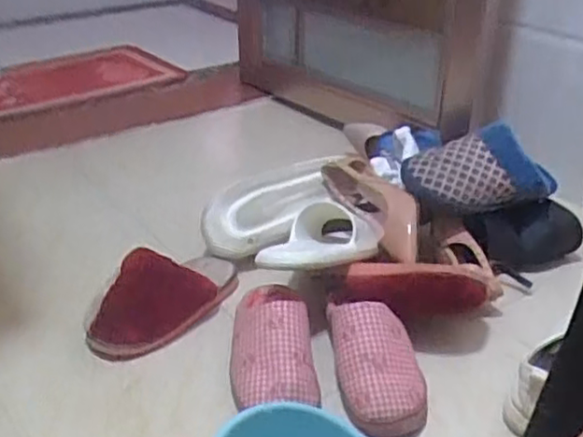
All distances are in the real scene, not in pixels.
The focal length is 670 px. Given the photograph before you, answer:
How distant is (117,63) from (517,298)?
135.2 centimetres

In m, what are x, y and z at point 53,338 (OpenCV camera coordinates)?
(-0.317, 0.160, 0.883)

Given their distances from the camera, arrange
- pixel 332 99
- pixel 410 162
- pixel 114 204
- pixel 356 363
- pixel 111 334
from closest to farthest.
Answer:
pixel 356 363 < pixel 111 334 < pixel 410 162 < pixel 114 204 < pixel 332 99

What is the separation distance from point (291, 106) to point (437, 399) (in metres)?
1.031

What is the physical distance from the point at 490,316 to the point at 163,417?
1.552ft

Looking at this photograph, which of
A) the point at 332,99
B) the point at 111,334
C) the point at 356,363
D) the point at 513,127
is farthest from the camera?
the point at 332,99

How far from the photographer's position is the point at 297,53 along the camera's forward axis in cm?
170.9

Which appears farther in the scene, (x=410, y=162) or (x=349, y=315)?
(x=410, y=162)

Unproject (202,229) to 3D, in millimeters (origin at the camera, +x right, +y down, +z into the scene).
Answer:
(-143, 17, 1069)

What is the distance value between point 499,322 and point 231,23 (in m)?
2.161

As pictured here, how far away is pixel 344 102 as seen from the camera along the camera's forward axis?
1.660m

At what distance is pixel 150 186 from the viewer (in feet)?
4.338

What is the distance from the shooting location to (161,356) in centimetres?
86.8

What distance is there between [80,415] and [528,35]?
936 mm

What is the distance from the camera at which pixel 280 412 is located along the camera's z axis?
610mm

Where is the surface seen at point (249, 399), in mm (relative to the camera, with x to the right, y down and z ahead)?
(-47, 205, 755)

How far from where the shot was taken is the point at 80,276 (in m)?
0.998

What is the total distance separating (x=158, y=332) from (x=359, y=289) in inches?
10.85

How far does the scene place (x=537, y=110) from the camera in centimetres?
116.9

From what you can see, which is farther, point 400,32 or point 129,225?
point 400,32

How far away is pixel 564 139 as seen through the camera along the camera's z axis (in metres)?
1.185

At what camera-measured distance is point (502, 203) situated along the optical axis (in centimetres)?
101.2

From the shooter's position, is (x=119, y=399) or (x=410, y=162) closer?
(x=119, y=399)
